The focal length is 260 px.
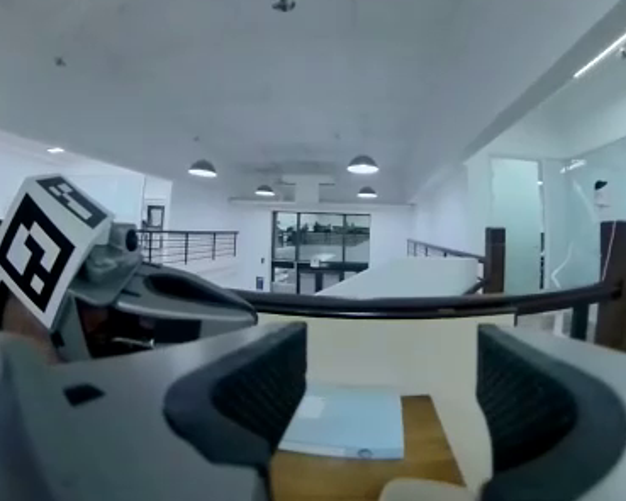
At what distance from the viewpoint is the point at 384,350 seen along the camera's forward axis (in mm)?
749

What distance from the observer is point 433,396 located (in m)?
0.725

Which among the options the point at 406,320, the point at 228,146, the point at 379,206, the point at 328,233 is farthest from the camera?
the point at 328,233

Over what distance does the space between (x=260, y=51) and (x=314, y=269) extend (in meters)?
6.329

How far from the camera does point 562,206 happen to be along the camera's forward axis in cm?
257.1

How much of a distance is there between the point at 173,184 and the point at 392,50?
5959 mm

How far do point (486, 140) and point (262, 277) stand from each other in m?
7.720

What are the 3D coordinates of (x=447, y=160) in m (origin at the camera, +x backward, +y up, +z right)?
(-2.882, 1.159, 1.734)

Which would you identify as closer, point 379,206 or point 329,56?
point 329,56

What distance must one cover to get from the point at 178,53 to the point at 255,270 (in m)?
6.598

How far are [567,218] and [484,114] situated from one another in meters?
2.564

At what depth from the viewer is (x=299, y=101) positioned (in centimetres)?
402.8

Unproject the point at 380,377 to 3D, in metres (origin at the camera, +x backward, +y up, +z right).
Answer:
(-0.757, -0.399, 0.189)

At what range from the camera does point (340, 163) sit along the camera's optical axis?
21.657ft

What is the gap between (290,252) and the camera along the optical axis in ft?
27.636

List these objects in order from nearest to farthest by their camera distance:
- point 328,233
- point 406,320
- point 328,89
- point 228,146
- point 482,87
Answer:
point 406,320, point 482,87, point 328,89, point 228,146, point 328,233

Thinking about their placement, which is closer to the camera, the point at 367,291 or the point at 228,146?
the point at 367,291

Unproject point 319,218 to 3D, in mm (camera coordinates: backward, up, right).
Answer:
(-8039, 990, 193)

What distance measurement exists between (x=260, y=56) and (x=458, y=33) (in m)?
2.629

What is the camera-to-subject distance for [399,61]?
269.7 cm

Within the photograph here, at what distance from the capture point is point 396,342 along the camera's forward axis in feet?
2.428

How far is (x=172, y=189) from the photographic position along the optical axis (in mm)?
6287

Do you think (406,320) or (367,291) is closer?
(406,320)
